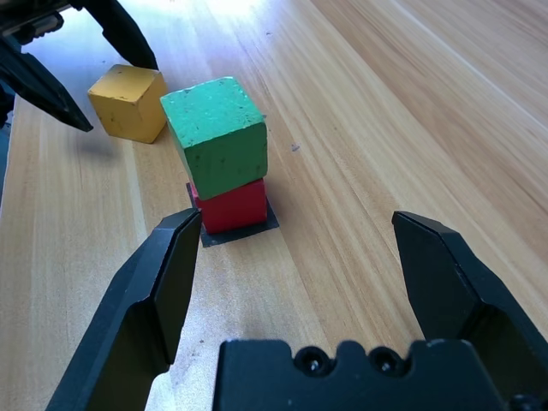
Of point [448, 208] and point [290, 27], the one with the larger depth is point [290, 27].
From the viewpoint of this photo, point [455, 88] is 28.7 cm away.
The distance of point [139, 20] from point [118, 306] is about 38.2 cm.
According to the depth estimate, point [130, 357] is 7.5 cm from the camera.
